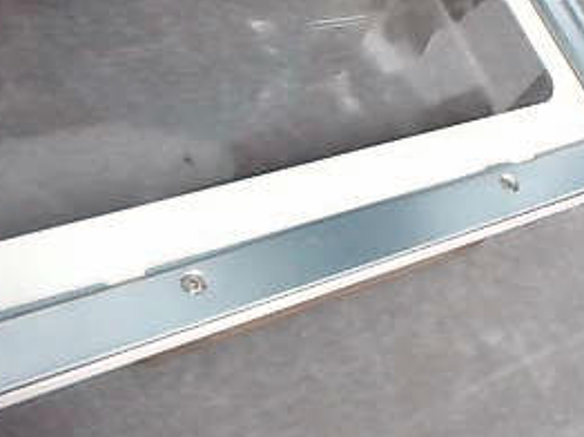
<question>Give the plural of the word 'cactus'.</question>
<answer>Cacti or cactuses</answer>
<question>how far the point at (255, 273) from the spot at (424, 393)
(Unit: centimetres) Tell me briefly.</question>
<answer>About 8.8 centimeters.</answer>
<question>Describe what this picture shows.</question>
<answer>A close-up of a glossy dark panel with a white border and a bluish metal strip holding two screws, above a grey surface.</answer>
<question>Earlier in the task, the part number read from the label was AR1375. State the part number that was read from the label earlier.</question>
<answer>The part number was AR1375.</answer>
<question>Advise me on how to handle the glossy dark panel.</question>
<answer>Hold it by its frame and avoid knocking or pressing hard on the shiny surface.</answer>
